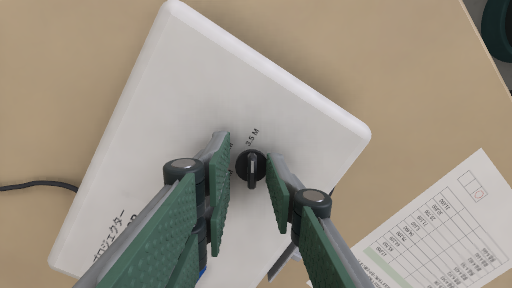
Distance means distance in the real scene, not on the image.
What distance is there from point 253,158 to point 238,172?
26mm

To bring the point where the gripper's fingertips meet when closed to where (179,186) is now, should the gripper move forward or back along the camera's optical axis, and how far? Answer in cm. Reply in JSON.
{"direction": "back", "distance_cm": 7.7}

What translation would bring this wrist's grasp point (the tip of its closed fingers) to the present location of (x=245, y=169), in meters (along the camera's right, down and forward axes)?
(-0.004, -0.005, 0.022)

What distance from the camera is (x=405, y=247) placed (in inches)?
13.35

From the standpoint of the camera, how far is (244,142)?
7.69 inches

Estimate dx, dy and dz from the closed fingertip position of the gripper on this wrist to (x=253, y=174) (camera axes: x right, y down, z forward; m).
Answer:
(0.003, -0.003, 0.006)

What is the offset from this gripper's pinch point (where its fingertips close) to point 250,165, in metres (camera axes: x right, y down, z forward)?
(0.001, -0.010, 0.004)

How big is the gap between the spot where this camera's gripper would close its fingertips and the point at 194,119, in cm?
6.5

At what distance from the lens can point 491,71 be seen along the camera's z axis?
0.269 meters

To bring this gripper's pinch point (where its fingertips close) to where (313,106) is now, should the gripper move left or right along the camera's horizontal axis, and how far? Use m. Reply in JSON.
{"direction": "right", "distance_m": 0.051}

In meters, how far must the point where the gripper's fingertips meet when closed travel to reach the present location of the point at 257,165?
0.024

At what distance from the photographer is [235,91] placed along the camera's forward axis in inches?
7.20

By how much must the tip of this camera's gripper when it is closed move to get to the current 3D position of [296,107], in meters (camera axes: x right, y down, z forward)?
(0.038, -0.055, 0.014)

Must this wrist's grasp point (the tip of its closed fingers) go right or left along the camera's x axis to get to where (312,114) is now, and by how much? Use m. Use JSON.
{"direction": "right", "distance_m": 0.051}

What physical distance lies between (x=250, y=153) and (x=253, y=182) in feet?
0.076

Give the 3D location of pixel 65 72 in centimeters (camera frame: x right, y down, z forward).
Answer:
(-20.6, -7.7, 25.4)

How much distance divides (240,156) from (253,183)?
0.99 inches

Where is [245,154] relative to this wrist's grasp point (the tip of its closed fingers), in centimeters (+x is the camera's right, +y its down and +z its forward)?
(-0.3, -1.7, 1.8)

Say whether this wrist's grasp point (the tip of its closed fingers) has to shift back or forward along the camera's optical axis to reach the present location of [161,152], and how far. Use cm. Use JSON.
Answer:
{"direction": "forward", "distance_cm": 2.2}

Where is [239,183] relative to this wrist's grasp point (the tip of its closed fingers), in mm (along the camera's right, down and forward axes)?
(-9, 9, 33)
